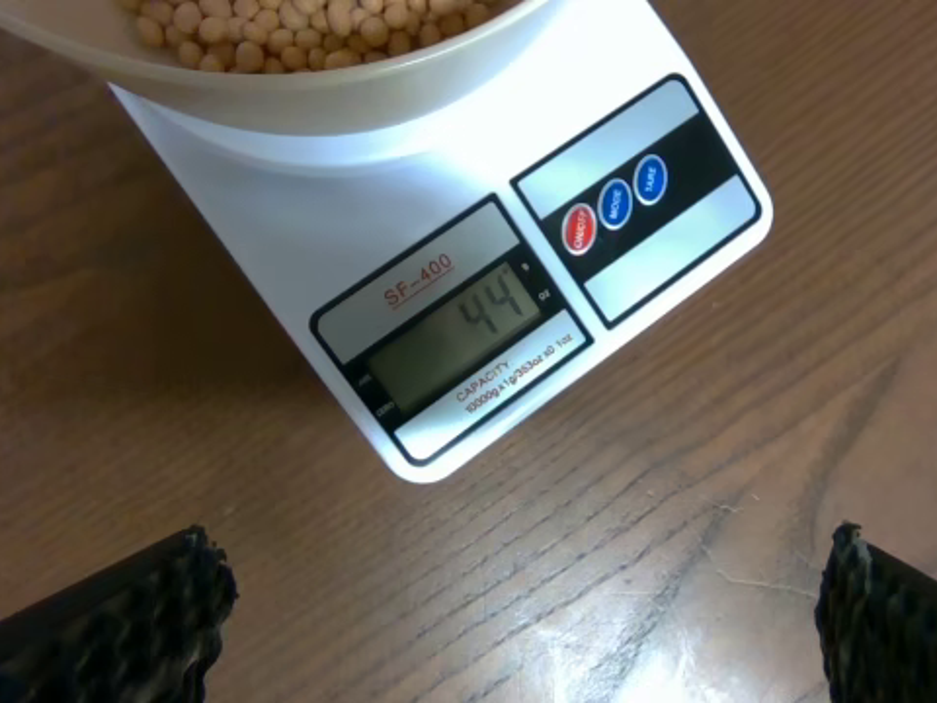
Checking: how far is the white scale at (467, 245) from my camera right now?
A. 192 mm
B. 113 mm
A
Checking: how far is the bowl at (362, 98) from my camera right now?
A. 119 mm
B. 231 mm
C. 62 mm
A
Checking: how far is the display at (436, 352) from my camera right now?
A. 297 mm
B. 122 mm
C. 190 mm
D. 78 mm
C
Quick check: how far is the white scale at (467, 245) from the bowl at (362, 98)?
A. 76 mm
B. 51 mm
A
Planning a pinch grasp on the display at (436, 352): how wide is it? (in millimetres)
19 mm
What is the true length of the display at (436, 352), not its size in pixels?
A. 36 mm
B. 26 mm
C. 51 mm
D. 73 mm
C
